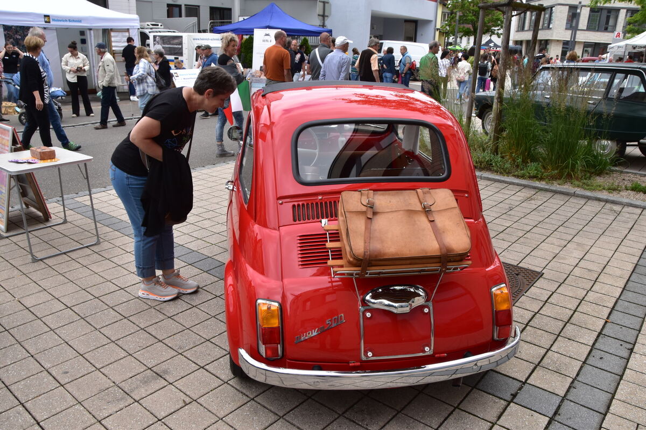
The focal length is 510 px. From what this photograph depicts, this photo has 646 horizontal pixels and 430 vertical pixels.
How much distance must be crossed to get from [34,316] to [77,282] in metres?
0.60

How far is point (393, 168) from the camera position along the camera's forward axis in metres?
3.36

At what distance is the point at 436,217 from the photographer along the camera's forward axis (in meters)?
2.72

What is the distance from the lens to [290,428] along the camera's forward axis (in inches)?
112

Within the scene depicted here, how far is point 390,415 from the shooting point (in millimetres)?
2973

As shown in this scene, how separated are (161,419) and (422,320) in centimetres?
158

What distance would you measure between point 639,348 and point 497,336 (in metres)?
1.59

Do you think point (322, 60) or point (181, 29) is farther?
point (181, 29)

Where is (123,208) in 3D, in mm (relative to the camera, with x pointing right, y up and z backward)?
(-2523, 85, -6414)

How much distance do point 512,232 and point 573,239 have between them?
0.64 meters

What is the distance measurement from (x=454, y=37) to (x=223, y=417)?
53339 millimetres

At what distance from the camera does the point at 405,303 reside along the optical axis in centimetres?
261

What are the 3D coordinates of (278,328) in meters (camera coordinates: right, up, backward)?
(-0.23, -0.59, -2.62)

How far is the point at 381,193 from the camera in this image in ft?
9.39

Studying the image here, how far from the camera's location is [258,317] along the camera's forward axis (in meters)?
2.65

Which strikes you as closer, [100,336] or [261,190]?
[261,190]

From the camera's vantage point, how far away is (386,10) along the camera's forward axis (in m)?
34.2

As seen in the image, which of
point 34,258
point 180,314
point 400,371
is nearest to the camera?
point 400,371

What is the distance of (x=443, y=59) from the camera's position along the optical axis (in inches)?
688

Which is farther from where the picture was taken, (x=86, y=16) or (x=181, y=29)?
(x=181, y=29)

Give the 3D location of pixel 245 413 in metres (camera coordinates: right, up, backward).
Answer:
(-0.45, -1.15, -2.95)

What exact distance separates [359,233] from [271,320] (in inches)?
25.3

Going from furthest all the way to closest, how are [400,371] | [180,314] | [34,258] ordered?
[34,258] > [180,314] > [400,371]
